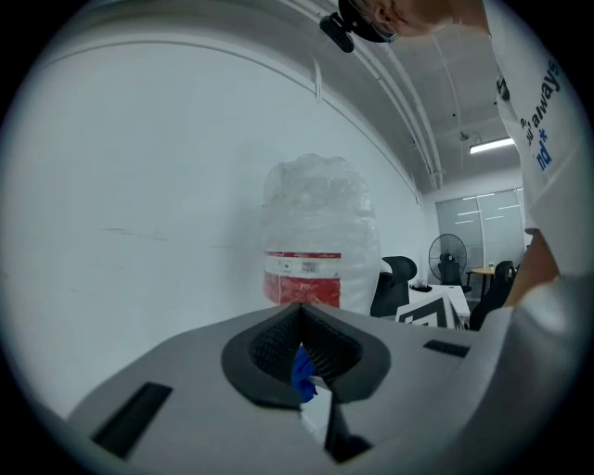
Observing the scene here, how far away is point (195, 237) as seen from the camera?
0.277 meters

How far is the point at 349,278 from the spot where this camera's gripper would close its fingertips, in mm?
118

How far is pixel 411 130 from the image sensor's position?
1194 mm

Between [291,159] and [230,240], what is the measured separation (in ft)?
1.187

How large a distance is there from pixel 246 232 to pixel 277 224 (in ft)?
0.541

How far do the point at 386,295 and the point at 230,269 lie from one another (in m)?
0.733

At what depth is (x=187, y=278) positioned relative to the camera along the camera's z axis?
25.7 centimetres

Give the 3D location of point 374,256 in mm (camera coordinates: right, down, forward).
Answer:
(135, 38, 226)

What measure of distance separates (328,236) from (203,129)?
0.459 metres

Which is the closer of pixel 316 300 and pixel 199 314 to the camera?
pixel 316 300

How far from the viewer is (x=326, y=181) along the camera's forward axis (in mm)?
197

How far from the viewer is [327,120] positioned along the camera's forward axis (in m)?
0.657

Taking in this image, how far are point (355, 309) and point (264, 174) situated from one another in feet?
1.354

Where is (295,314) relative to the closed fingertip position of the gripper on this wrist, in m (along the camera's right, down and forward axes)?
(-0.009, 0.003, -0.018)

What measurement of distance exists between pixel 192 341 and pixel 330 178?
0.743 ft

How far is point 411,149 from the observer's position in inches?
75.60

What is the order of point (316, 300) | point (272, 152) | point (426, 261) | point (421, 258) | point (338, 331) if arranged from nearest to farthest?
point (338, 331) < point (316, 300) < point (272, 152) < point (421, 258) < point (426, 261)

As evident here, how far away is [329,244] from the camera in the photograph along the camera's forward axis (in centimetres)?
20.0

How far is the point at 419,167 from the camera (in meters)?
2.350

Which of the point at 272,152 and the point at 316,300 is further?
the point at 272,152

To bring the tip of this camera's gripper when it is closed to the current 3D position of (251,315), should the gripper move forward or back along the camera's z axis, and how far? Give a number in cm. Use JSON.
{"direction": "back", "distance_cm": 3.0}

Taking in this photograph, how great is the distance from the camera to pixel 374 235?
9.11 inches

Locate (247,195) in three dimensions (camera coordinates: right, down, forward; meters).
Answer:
(-0.136, -0.108, 0.359)

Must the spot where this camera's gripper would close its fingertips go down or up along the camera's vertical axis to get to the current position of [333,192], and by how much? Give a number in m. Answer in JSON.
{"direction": "up", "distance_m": 0.117}

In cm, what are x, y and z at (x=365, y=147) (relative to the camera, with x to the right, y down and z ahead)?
(50.4, -65.9, 88.6)

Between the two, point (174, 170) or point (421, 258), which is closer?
point (174, 170)

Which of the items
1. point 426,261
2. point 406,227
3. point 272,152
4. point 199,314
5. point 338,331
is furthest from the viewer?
point 426,261
